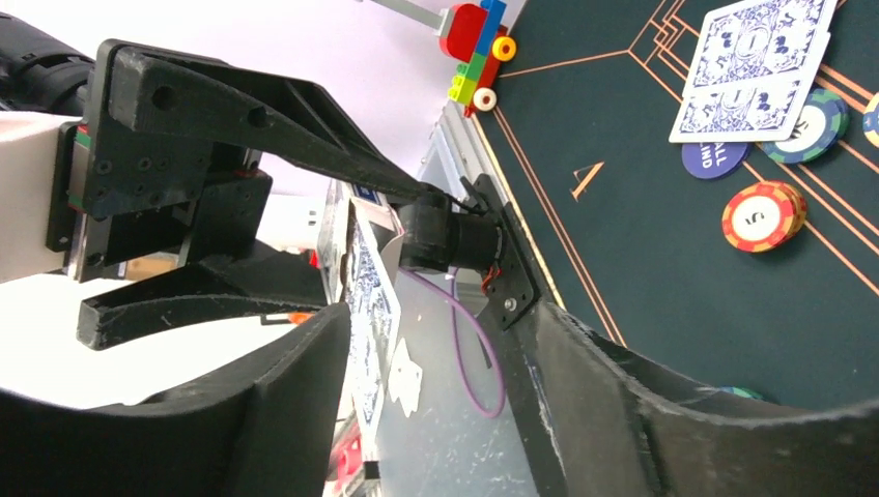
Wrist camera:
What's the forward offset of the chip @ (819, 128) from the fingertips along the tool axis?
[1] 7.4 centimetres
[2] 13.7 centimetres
2
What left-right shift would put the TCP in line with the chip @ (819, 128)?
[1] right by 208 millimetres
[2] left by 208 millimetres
1
